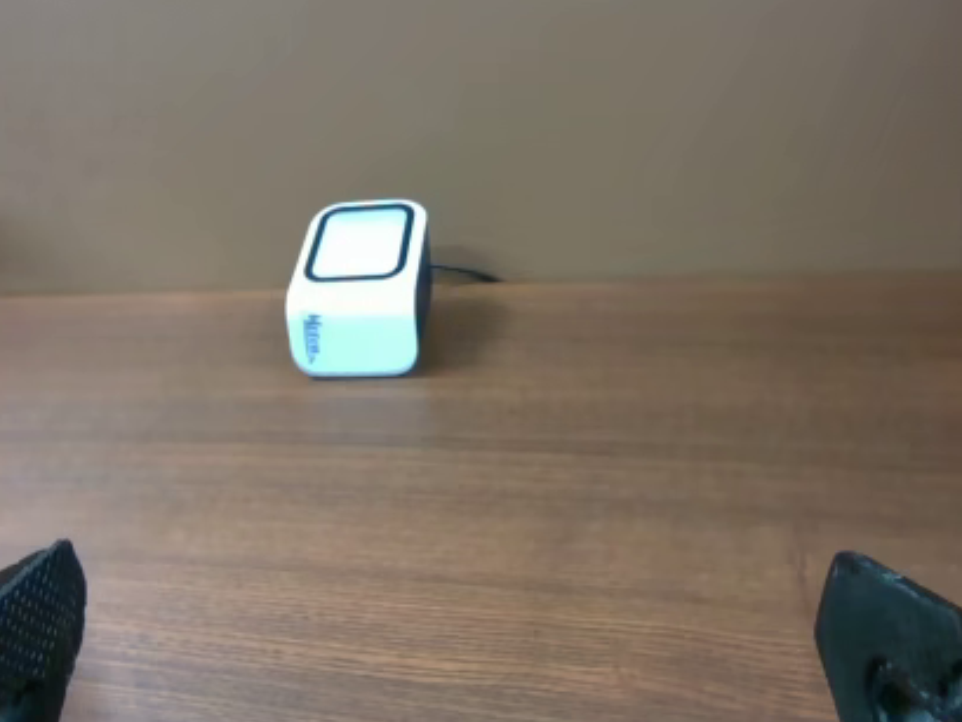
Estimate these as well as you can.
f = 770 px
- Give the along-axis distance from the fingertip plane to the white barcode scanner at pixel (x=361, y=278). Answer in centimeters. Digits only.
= 40.5
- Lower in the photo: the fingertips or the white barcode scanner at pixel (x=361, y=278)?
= the fingertips
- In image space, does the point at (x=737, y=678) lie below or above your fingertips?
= below
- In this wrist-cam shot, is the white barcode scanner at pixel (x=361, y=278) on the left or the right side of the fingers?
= left
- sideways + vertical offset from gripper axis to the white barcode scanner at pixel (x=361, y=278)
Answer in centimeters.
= left by 6.4, down by 12.5
